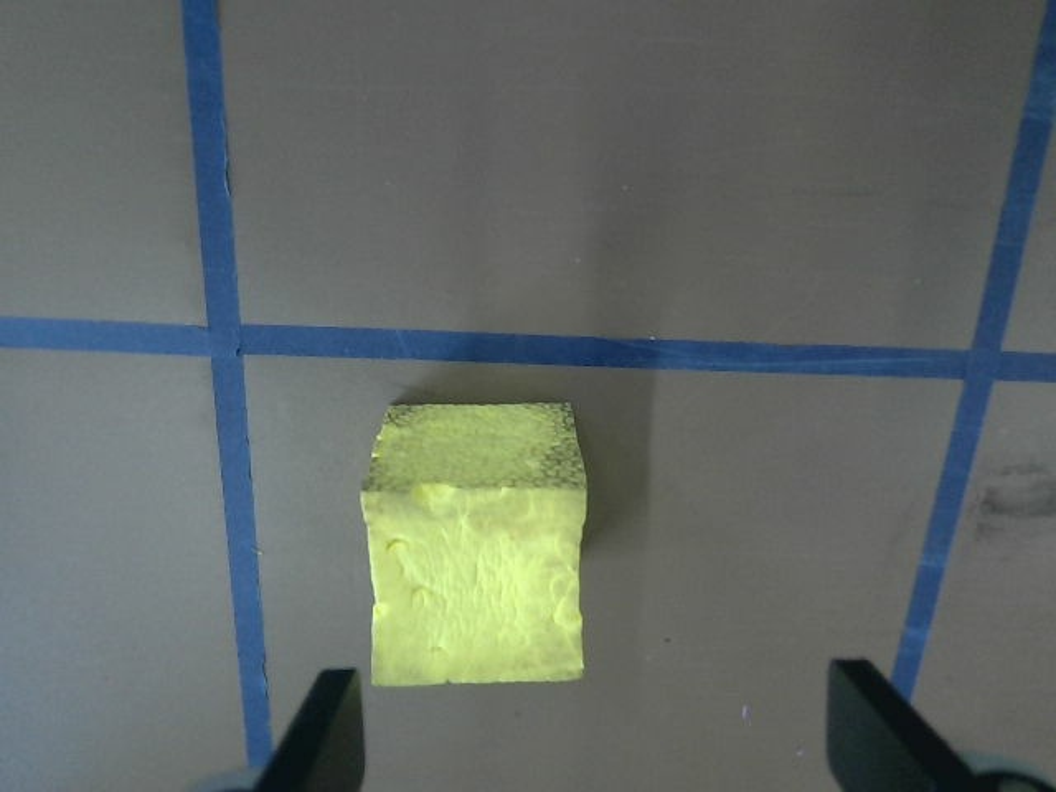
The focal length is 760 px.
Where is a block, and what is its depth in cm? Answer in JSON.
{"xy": [474, 490], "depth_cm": 19.5}
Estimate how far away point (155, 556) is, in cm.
26.6
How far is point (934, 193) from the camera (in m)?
0.23
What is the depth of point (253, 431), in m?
0.25
